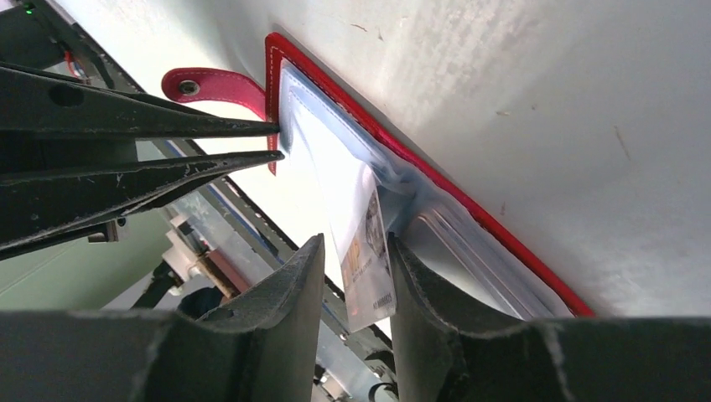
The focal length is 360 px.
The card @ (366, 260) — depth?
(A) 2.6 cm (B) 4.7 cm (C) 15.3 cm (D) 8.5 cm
(C) 15.3 cm

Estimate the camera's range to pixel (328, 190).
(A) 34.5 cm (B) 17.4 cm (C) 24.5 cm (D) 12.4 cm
(B) 17.4 cm

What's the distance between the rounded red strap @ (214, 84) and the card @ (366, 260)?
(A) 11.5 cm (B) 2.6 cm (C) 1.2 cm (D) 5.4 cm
(A) 11.5 cm

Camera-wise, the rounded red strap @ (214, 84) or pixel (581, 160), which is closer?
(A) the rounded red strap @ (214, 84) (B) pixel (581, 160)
(B) pixel (581, 160)

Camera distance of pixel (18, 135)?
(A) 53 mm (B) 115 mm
(B) 115 mm

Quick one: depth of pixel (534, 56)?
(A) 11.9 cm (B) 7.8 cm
(B) 7.8 cm

